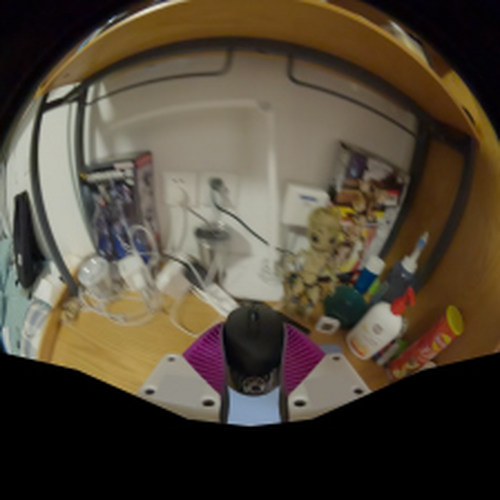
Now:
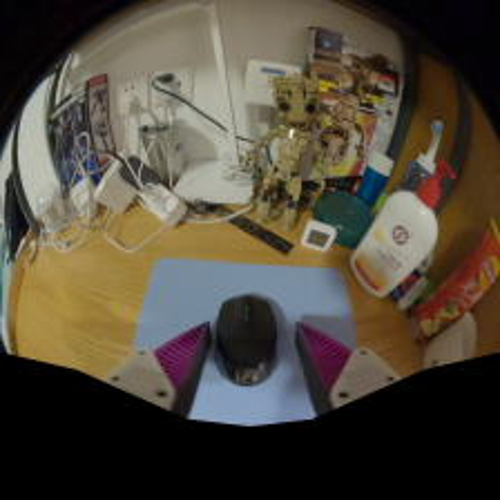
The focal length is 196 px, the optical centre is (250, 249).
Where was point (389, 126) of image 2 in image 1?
[386, 232]
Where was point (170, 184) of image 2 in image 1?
[220, 281]
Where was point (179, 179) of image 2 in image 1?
[226, 277]
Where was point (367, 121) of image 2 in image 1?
[369, 232]
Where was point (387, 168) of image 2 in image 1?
[378, 268]
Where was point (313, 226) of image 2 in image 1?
[325, 320]
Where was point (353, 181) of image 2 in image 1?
[353, 273]
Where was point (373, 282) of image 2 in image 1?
[360, 351]
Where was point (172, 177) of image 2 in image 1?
[221, 275]
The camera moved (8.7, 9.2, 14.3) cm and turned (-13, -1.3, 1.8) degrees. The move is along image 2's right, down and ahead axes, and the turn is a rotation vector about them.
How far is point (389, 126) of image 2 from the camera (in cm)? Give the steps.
Same point in image 1: (386, 232)
Lens distortion: too large to triangulate
Depth ≈ 24.0 cm
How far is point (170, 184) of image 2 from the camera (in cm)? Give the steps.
Same point in image 1: (220, 281)
Lens distortion: too large to triangulate
Depth ≈ 32.8 cm
